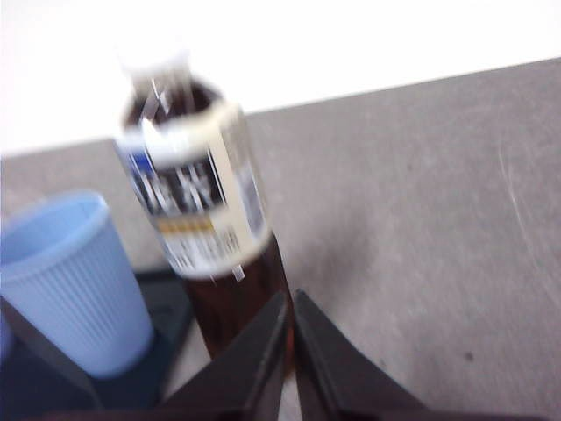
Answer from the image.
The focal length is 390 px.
In pixel coordinates, is x of the dark bottle at pixel 203,220 minus x of the blue cup at pixel 69,281 negative or positive? positive
A hand reaching in from which edge of the photo is less likely to knock the blue cup at pixel 69,281, left or right? right
Suppose a hand presses on the camera-view left side of the dark bottle at pixel 203,220 and shoves it sideways; will the dark bottle at pixel 203,220 go toward the gripper or away from the gripper? toward the gripper
